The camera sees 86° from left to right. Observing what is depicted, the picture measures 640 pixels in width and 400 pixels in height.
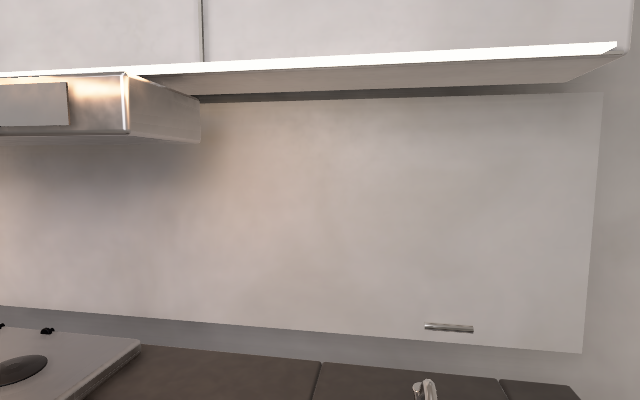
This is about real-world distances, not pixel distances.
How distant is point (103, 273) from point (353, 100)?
1052 millimetres

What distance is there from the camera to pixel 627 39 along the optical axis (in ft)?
2.19

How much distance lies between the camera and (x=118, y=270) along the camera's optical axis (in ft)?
3.97

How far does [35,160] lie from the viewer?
122.1 cm

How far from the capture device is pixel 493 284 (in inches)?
39.55

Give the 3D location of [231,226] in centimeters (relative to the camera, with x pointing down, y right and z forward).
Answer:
(8.7, -28.9, 112.3)

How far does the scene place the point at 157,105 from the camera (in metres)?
0.73

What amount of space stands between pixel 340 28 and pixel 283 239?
2.067 feet

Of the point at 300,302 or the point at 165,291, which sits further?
the point at 165,291

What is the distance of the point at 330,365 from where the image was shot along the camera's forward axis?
939 millimetres

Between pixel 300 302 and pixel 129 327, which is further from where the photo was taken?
pixel 129 327

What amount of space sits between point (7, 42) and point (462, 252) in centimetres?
136.3

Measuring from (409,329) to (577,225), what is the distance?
55.8cm

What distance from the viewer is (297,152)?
1062mm

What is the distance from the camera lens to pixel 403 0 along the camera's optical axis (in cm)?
72.8

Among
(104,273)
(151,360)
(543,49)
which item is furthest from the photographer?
(104,273)

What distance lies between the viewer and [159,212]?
116.1cm

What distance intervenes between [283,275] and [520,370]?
2.812 ft

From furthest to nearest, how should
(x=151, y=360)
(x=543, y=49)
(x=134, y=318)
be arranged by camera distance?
(x=134, y=318) → (x=151, y=360) → (x=543, y=49)

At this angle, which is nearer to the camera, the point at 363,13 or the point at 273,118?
the point at 363,13

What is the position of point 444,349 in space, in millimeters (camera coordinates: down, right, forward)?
(517, 430, 1187)

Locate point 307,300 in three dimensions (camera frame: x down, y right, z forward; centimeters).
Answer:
(32.3, -4.0, 110.4)

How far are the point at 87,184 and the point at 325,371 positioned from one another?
101.0cm
